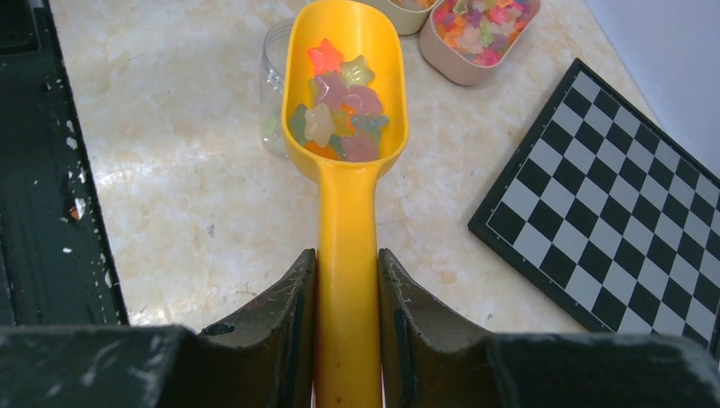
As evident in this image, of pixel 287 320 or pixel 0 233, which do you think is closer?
pixel 287 320

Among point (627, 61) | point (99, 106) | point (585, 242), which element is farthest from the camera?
point (627, 61)

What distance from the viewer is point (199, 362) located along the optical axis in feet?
0.123

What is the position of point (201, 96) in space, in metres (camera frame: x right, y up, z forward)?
(-0.157, 0.109, 0.362)

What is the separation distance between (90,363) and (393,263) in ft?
0.333

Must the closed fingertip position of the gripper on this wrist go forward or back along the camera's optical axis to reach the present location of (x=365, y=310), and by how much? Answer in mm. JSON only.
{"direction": "back", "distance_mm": 26}

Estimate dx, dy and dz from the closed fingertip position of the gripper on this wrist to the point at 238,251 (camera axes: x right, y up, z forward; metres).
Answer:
(-0.105, -0.019, 0.178)

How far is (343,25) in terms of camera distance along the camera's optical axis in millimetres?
208

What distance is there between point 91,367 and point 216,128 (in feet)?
1.169

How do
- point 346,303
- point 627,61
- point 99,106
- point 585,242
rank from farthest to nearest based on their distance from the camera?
point 627,61 → point 585,242 → point 99,106 → point 346,303

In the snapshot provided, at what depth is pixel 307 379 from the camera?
0.332ft

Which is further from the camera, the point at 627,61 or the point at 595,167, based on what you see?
the point at 627,61

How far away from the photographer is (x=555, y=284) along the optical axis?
14.84 inches

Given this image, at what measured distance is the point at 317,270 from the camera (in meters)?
0.131

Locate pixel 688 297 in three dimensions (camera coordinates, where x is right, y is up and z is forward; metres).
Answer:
(0.377, -0.105, 0.417)

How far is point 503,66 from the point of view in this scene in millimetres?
485

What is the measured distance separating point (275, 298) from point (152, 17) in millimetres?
405

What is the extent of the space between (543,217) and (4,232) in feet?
1.608

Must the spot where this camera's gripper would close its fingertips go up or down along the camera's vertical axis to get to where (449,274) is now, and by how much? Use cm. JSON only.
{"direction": "down", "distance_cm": 4.8}

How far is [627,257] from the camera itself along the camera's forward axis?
16.22 inches

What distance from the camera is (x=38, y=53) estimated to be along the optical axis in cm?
33.3

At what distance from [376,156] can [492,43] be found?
0.382 m

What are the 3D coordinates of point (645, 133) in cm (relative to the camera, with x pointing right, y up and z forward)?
(38.3, 9.9, 48.8)

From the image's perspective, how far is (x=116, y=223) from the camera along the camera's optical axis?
0.307 metres

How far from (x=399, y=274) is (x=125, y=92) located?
0.352 m

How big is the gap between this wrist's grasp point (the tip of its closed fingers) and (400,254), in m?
0.222

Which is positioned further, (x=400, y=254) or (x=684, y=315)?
(x=684, y=315)
